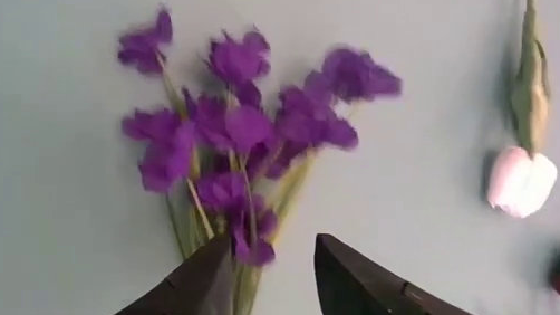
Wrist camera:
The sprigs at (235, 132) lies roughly 6.4 cm from the fingertips.
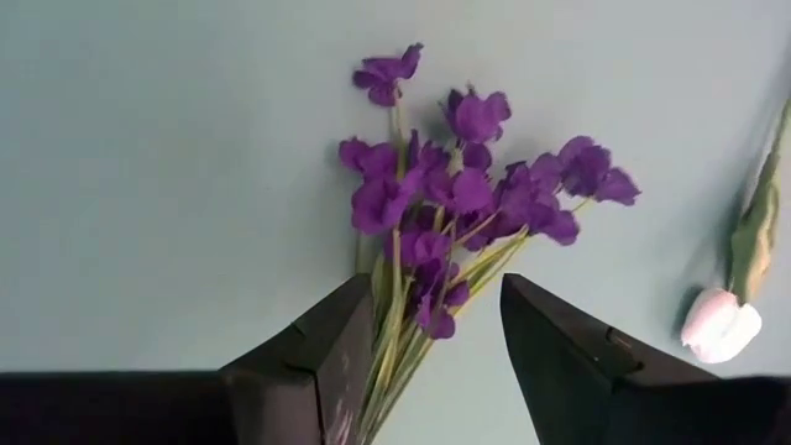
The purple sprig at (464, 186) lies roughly 6.1 cm from the fingertips.
